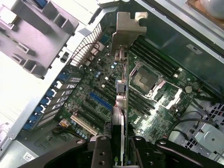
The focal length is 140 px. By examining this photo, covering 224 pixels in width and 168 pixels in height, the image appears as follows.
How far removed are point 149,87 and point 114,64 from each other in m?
0.12

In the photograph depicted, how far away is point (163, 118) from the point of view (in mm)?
382

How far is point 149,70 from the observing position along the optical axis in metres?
0.38

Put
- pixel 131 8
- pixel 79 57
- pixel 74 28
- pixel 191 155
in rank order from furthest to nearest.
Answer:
pixel 74 28, pixel 79 57, pixel 131 8, pixel 191 155

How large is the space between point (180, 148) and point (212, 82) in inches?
12.84

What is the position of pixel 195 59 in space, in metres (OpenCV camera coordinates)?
(0.182, -0.055, 0.296)

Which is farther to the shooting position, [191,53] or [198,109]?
[198,109]

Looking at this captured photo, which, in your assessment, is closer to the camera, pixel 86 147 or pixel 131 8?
pixel 86 147

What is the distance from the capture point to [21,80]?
41.3cm

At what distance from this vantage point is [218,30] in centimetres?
39.6

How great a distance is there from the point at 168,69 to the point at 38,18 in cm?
36.3

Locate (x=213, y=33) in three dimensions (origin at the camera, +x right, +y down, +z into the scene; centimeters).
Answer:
(29.5, -15.2, 39.7)

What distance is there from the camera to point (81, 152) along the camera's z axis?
9.8 cm

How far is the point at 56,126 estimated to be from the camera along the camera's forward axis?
367 mm

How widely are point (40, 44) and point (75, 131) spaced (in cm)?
27.5

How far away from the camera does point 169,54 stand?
0.36 m

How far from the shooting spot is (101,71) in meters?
0.39
